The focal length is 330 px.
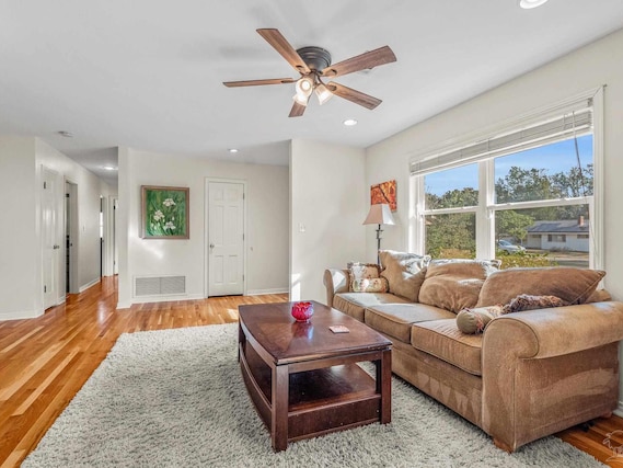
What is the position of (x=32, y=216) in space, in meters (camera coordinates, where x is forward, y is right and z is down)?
(4.22, -3.58, -0.22)

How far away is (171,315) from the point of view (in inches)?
175

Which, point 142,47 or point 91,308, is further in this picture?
point 91,308

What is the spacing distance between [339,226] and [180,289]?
2.89 m

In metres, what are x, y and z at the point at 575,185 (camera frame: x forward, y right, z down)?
(2.37, 1.92, -0.35)

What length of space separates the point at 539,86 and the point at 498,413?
235 cm

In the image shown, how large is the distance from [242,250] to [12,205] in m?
3.12

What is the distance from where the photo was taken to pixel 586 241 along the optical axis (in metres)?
2.29

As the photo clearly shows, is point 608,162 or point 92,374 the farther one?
point 92,374

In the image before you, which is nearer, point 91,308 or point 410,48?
point 410,48

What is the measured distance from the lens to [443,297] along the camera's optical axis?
8.92ft

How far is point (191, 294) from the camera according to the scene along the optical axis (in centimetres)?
549

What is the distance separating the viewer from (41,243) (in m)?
4.38

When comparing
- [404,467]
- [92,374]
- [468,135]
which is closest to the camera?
[404,467]

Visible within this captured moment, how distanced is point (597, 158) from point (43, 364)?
4.49m

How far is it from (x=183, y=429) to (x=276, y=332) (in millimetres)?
711

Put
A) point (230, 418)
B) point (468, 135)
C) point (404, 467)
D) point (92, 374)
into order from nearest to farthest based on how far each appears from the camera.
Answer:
point (404, 467), point (230, 418), point (92, 374), point (468, 135)

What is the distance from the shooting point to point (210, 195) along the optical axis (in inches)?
222

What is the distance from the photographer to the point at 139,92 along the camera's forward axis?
114 inches

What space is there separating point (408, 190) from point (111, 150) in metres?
4.34

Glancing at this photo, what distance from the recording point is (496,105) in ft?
9.31

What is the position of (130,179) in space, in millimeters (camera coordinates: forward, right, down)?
(5023, -2760, -835)

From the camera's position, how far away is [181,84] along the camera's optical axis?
9.05 feet
